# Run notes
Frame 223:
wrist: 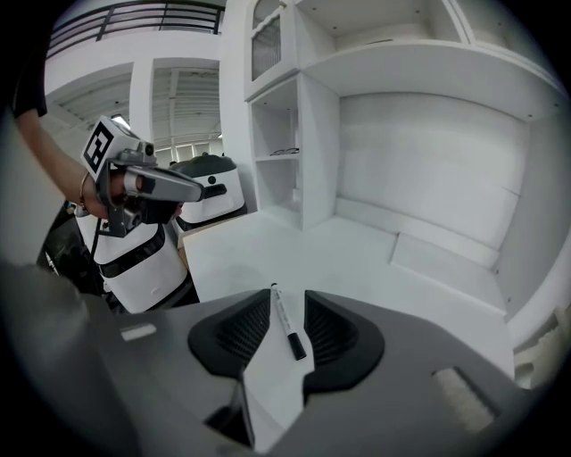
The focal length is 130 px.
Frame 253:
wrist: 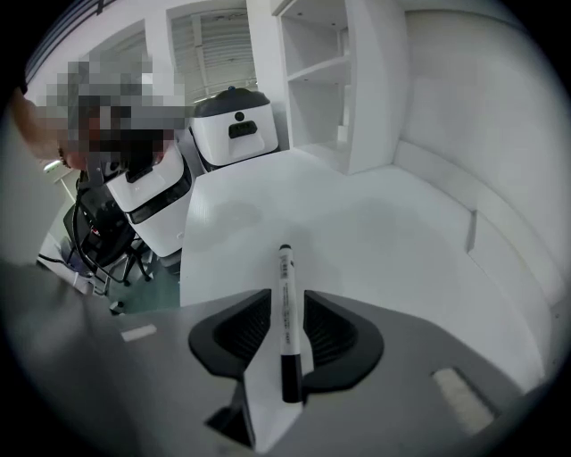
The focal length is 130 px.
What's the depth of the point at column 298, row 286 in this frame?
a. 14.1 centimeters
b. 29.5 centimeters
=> a
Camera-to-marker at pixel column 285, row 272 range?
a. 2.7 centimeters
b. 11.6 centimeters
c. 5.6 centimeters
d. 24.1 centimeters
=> b
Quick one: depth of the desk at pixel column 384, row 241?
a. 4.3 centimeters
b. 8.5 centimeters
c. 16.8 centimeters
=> c
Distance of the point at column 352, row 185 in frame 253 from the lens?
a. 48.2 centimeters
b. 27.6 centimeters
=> b
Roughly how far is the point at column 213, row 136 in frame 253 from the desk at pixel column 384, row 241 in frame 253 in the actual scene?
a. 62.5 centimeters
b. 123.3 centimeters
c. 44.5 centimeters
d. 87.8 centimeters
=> d
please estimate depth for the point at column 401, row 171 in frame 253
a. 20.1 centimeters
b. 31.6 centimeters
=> b
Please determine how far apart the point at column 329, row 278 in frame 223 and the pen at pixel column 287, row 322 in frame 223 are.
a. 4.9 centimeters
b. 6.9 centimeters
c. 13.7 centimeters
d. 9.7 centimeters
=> c
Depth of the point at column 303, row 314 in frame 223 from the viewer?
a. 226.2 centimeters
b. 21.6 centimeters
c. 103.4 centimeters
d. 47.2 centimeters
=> b
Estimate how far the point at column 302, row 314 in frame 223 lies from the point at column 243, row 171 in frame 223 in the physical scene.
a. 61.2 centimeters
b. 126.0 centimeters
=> b
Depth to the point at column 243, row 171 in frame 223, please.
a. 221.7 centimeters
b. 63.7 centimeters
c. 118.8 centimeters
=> c
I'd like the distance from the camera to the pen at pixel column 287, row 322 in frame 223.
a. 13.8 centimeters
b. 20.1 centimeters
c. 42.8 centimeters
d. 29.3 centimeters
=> b
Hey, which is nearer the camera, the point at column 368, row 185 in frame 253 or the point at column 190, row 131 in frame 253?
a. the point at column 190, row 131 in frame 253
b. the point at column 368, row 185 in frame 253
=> b
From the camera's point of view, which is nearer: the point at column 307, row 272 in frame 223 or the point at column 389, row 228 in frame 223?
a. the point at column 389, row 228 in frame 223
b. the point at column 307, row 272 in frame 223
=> b
